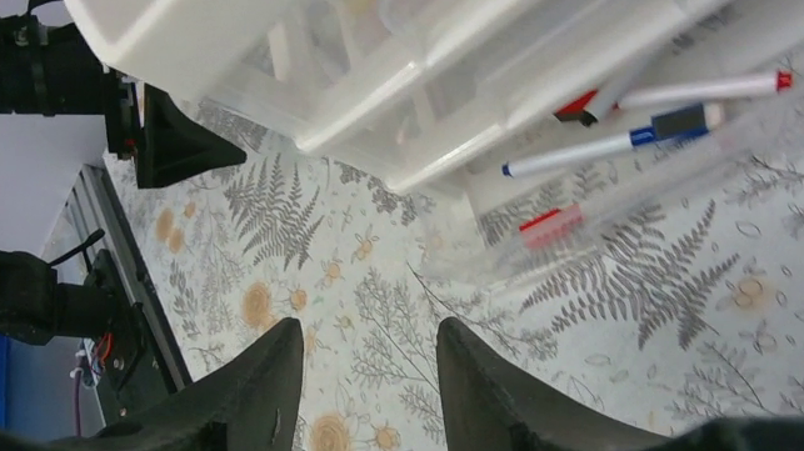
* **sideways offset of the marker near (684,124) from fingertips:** 15 cm right
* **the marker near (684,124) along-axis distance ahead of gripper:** 13 cm
